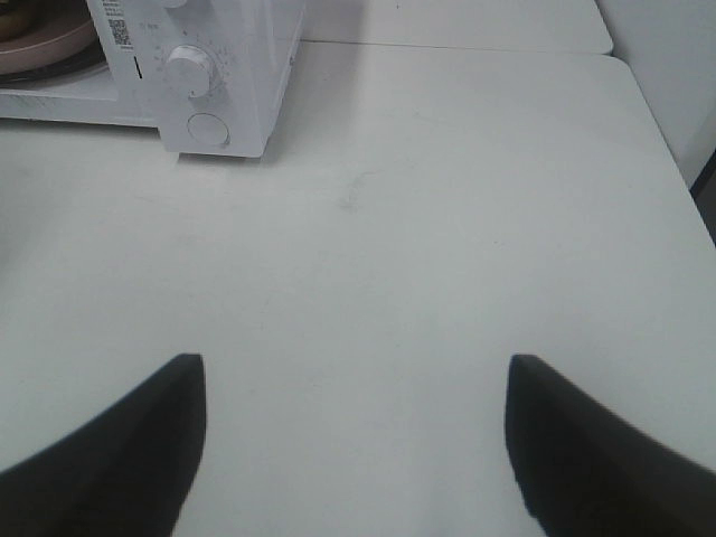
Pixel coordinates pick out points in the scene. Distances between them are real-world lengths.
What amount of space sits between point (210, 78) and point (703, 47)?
1.462 feet

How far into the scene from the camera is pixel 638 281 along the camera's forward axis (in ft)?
1.48

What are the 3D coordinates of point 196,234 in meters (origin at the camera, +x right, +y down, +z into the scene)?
(-0.139, -0.011, 0.479)

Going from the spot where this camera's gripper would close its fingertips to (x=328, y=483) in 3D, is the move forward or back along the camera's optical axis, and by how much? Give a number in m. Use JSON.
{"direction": "forward", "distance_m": 0.223}

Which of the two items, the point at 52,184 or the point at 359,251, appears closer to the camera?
the point at 359,251

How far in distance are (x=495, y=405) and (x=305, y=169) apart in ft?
0.92

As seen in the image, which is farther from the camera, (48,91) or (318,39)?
(318,39)

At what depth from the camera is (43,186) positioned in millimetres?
516

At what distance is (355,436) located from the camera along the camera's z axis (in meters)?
0.36

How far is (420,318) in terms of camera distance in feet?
1.39

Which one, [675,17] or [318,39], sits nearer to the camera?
[675,17]

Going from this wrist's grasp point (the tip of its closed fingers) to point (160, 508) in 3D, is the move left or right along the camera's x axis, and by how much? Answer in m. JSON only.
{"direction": "left", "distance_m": 0.033}

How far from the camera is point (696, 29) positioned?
1.746 ft

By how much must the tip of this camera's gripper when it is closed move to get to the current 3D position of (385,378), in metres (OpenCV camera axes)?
(0.019, 0.061, 0.270)

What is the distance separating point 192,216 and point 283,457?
0.23 meters

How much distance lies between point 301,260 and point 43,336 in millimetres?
197

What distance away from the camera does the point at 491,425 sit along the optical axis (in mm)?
369

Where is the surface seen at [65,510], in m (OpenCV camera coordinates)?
(-0.033, 0.029, 0.063)

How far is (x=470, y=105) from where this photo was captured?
0.61 meters

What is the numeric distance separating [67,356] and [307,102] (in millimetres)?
350

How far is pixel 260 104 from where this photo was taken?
19.44 inches

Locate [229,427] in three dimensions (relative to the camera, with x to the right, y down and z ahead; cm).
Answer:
(-8.4, 11.8, 36.6)

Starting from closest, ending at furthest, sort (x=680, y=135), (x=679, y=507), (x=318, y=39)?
1. (x=679, y=507)
2. (x=680, y=135)
3. (x=318, y=39)

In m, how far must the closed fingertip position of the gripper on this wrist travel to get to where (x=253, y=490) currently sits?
0.26

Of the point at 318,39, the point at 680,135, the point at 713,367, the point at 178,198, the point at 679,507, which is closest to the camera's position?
the point at 679,507

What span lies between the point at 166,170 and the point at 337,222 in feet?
0.58

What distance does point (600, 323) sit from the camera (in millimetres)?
424
